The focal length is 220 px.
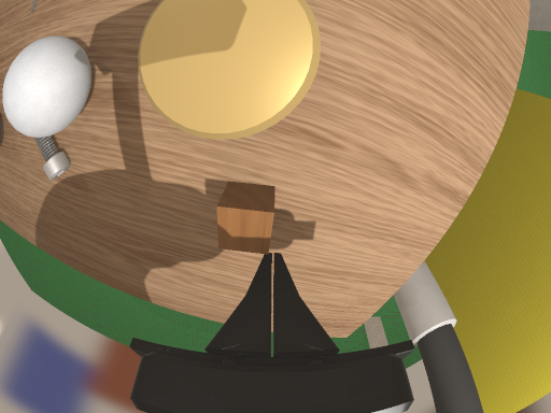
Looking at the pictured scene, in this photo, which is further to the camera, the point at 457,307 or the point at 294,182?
the point at 457,307

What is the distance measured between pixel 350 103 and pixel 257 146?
62mm

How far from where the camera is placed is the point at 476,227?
343mm

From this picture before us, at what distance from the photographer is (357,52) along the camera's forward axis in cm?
9.8

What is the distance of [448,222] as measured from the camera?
16.1 centimetres

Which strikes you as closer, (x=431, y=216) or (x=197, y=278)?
(x=431, y=216)

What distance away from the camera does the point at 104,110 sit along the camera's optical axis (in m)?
0.113

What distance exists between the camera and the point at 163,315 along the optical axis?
6.645 feet

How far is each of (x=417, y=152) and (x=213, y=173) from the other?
14.1 centimetres

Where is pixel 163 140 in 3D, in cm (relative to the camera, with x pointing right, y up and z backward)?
(-7.4, 4.3, -12.8)

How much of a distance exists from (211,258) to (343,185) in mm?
124

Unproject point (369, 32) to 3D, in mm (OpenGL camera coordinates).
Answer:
(54, 100, -91)

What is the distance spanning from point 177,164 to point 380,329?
7.827 ft

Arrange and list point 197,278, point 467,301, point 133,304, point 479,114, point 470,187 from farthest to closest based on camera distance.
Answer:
point 133,304 → point 467,301 → point 197,278 → point 470,187 → point 479,114

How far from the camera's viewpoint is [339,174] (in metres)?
0.140

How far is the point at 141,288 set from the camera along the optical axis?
0.716ft

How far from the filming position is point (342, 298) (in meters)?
0.214
